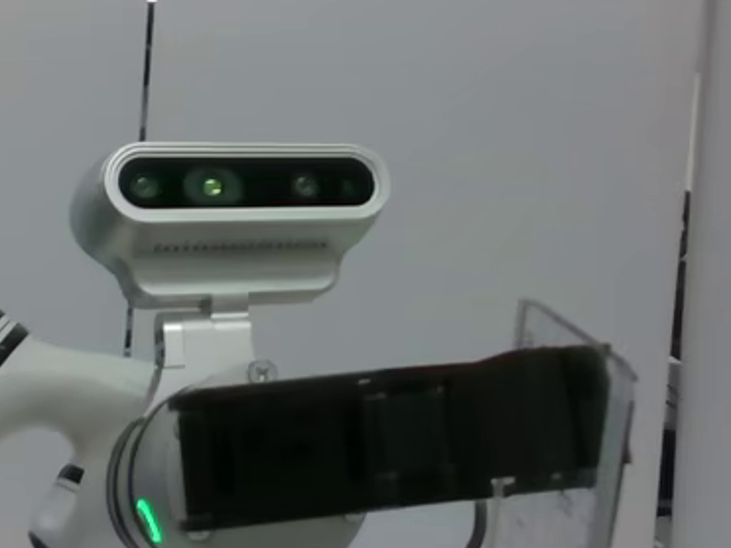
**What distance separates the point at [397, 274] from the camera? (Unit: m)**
0.873m

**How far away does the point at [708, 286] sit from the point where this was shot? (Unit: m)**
0.895m

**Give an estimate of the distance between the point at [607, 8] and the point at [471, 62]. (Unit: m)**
0.108m

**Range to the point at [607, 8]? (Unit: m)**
0.885m

